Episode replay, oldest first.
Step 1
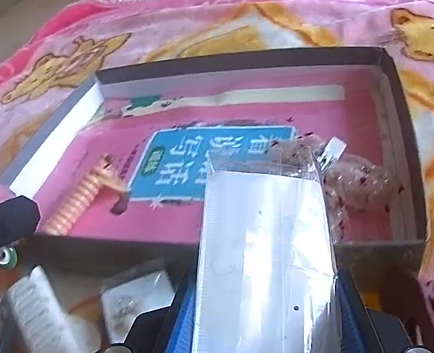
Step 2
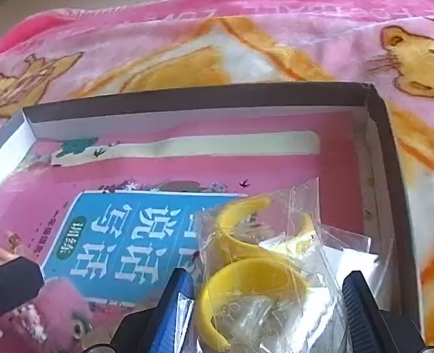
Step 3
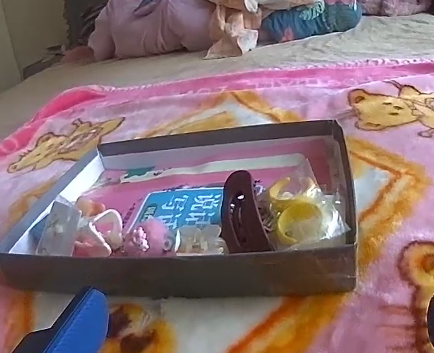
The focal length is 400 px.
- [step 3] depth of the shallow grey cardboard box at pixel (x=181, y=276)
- 0.265m
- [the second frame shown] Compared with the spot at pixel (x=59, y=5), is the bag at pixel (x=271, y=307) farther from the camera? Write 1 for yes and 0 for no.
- 0
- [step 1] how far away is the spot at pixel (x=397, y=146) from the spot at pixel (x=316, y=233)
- 0.169m
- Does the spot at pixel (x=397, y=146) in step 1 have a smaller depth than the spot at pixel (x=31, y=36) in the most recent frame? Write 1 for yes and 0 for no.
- 1
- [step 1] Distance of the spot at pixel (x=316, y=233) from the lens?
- 0.114m
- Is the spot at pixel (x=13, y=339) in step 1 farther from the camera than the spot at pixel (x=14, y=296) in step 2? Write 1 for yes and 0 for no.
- 1
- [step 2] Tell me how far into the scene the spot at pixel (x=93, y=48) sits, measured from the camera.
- 0.518m
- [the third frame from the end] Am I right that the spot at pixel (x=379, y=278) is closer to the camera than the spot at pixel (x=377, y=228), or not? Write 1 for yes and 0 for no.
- 1
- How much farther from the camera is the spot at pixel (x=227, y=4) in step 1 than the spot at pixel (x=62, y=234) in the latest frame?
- 0.261m
